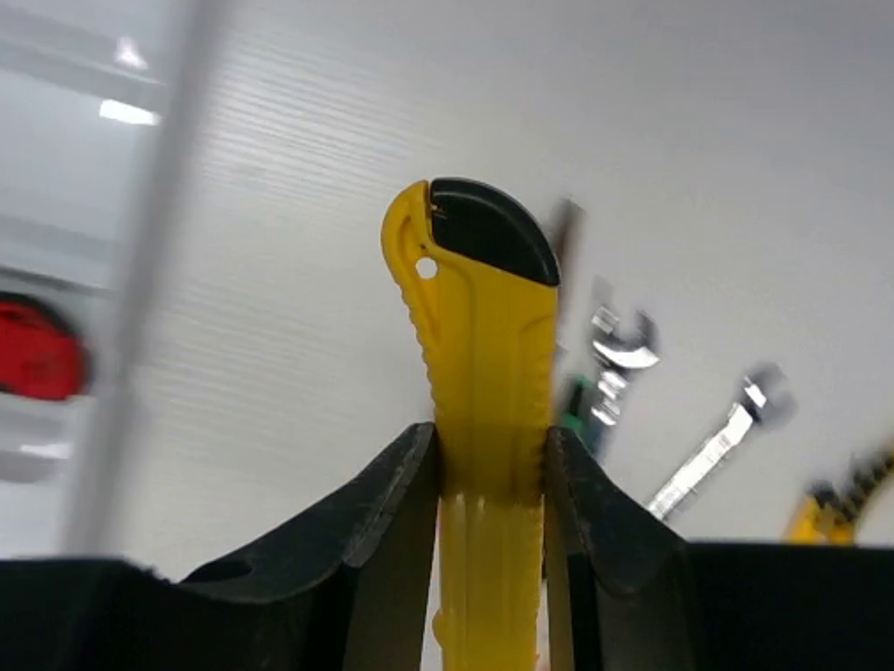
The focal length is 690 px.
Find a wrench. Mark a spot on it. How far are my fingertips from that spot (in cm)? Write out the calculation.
Where the fingertips would meet: at (487, 442), depth ≈ 14.9 cm
Wrench: at (762, 404), depth ≈ 36.2 cm
Ahead = object depth − fingertip depth = 36.2 − 14.9 = 21.3 cm
Right of the fingertips ≈ 13.6 cm
Down from the fingertips ≈ 0.5 cm
Distance = √(ahead² + right² + down²) = √(21.3² + 13.6² + 0.5²) = 25.3 cm
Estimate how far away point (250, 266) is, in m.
0.30
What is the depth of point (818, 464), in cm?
37.3
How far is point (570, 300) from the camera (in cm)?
33.6
